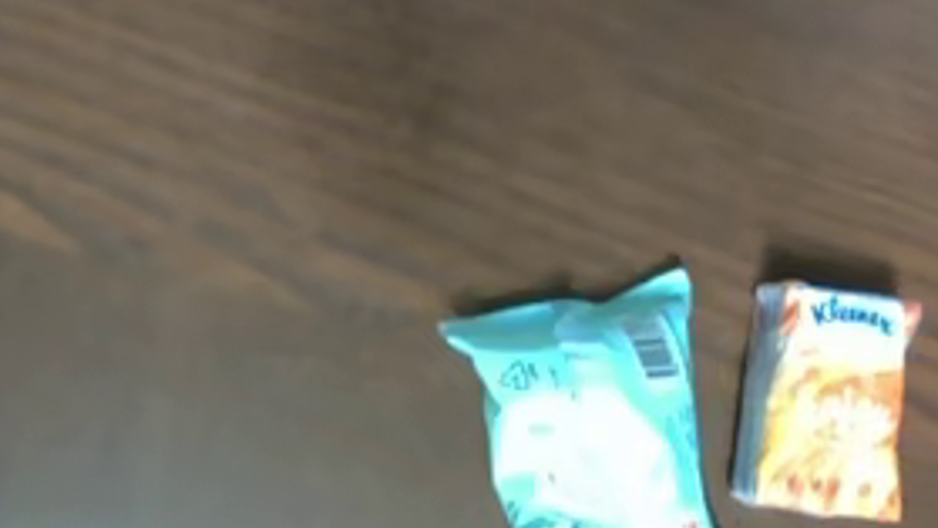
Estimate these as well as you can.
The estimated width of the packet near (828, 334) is 0.050m.
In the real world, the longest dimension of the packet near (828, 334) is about 0.070m.
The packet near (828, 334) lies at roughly 0.348m from the camera.
